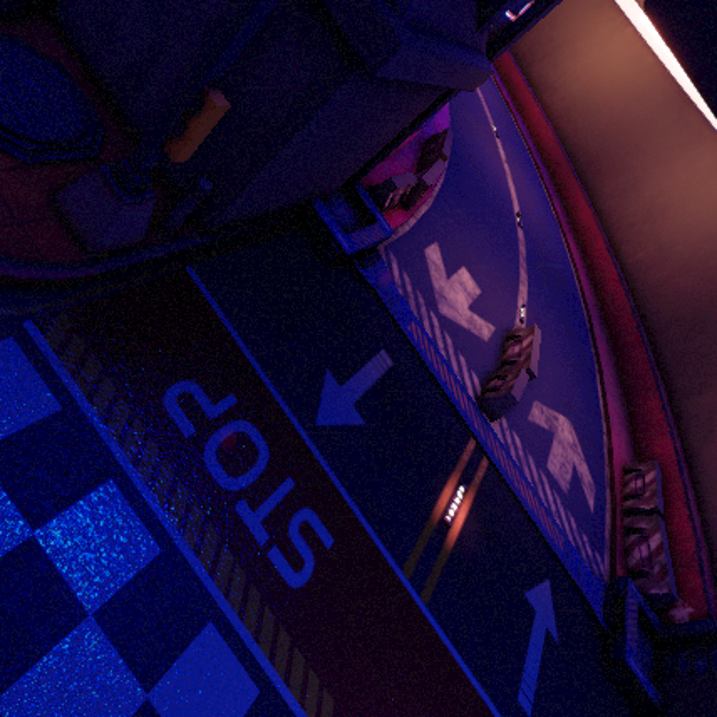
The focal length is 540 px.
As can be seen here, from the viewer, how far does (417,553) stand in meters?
8.62

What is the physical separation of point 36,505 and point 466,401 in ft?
29.6

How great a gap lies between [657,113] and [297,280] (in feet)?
99.5

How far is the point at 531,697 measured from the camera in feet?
29.9

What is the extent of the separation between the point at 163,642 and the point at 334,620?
2358 mm

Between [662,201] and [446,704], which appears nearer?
[446,704]

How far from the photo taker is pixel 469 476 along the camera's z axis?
1086cm

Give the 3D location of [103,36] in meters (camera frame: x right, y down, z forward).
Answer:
(-3.70, -4.67, 7.37)

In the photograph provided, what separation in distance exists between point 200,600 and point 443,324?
9.09 meters

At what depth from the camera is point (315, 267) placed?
402 inches

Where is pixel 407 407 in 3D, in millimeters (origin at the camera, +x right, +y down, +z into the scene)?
(899, 923, 10338)

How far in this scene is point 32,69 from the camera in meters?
6.75

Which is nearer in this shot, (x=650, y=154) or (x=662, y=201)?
(x=662, y=201)

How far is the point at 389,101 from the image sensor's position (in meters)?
7.95

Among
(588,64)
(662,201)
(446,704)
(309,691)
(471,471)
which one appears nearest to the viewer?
(309,691)

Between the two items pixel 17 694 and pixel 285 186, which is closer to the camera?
pixel 17 694

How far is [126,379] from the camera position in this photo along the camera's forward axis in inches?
241

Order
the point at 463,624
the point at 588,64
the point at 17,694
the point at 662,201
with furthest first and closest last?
the point at 588,64
the point at 662,201
the point at 463,624
the point at 17,694

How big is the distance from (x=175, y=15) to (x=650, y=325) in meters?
23.5

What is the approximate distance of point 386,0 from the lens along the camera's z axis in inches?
224

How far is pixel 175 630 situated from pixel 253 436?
255cm

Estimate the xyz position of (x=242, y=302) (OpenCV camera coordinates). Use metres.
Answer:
(-1.84, -0.89, 8.21)

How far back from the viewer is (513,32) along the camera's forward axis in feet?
32.0
